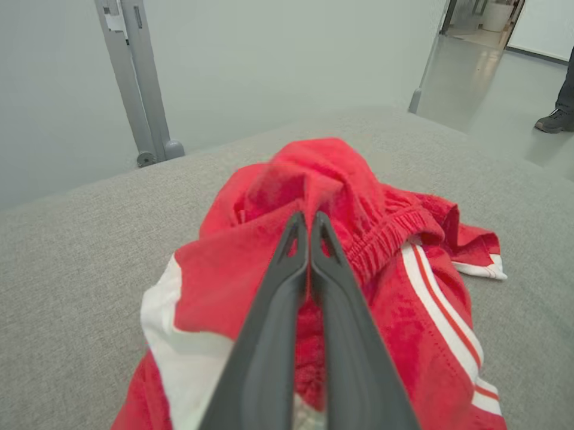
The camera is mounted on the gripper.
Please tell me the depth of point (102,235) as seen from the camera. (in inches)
10.2 in.
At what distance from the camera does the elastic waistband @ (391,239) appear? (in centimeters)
14.5 cm.
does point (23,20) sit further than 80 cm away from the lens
No.
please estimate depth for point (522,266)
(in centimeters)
27.5 cm.
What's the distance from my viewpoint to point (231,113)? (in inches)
28.1 in.
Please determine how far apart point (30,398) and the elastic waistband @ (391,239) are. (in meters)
0.217 m.
